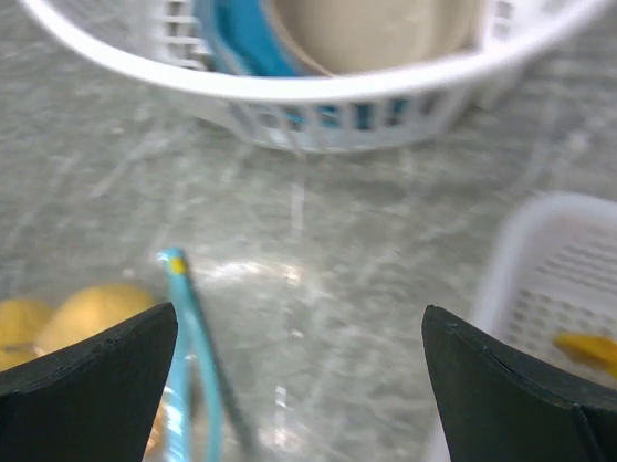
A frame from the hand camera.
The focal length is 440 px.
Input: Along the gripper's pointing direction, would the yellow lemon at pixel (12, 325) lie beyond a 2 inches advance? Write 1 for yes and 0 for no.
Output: 1
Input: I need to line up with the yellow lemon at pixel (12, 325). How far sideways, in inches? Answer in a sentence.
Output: The side-to-side move that centers the gripper on the yellow lemon at pixel (12, 325) is 9.0 inches left.
